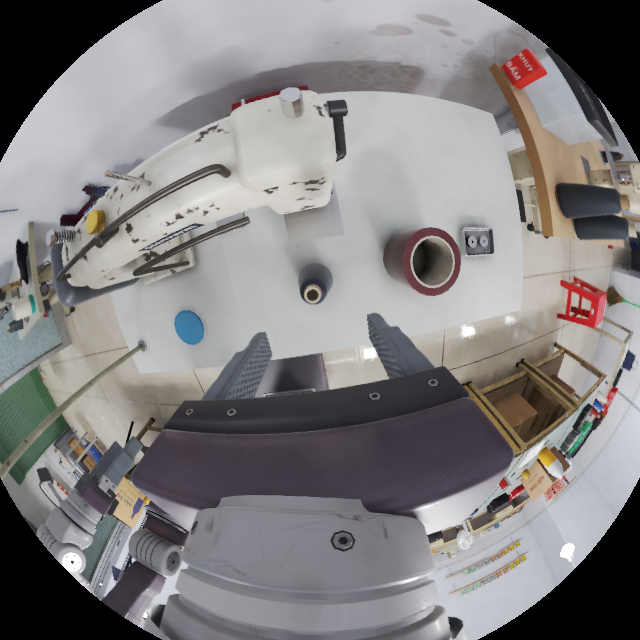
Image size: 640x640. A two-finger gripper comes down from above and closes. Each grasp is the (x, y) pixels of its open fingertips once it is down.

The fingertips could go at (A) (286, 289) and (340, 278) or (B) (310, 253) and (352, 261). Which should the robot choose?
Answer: A

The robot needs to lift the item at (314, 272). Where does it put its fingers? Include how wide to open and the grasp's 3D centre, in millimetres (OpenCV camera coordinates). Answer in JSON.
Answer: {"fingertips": [[293, 282], [335, 288]], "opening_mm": 56, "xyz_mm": [-7, -46, 283]}

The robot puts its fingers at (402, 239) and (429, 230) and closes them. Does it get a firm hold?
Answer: No

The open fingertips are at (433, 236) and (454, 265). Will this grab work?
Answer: No

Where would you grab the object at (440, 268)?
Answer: [[399, 288], [413, 266]]

